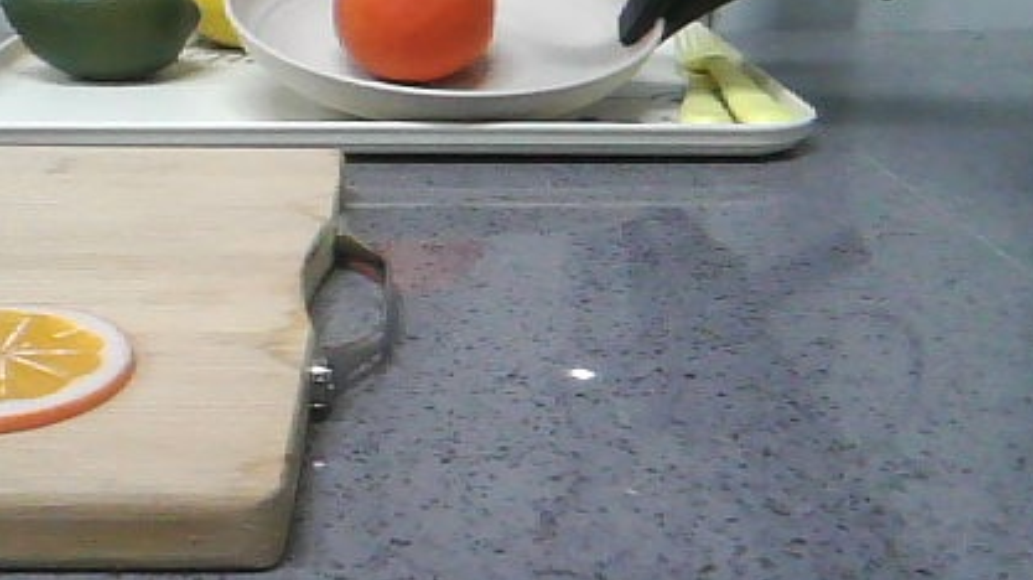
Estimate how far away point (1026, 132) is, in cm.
79.7
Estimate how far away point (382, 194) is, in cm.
48.8
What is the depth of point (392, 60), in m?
0.51
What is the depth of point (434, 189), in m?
0.49
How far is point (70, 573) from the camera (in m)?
0.23
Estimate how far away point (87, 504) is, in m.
0.23
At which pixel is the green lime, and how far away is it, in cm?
(78, 16), 57.2 cm
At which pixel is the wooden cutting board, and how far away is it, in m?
(6, 410), 0.247 m
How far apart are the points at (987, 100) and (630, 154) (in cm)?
44.4
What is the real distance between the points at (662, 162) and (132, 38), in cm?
26.0
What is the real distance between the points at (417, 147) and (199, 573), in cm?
28.5
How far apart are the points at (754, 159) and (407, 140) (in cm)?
13.7
